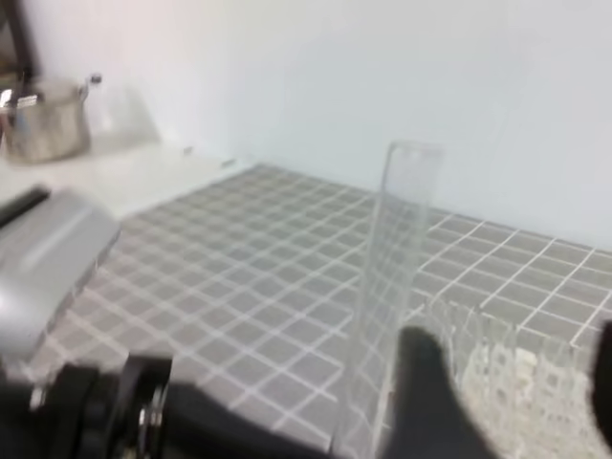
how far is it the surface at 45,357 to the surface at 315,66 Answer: 59.0 cm
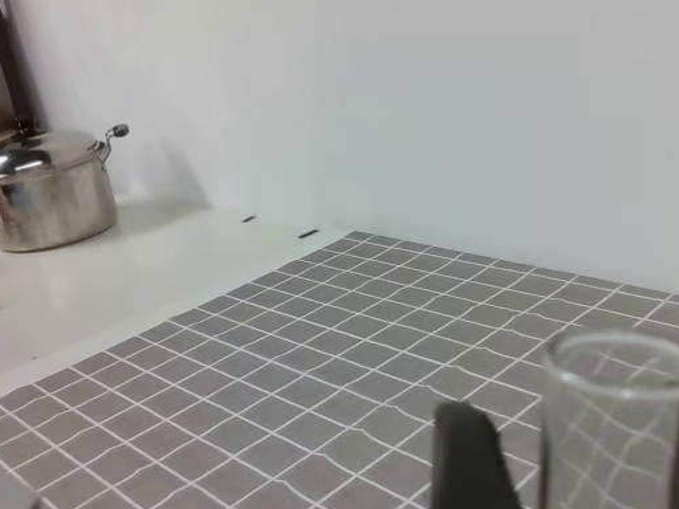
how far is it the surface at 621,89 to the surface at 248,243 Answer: 52.5 cm
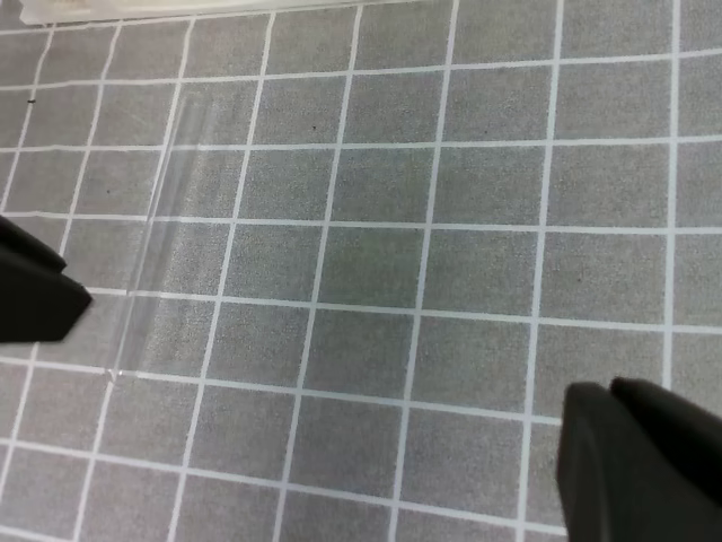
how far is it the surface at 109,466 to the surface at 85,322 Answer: 7.3 cm
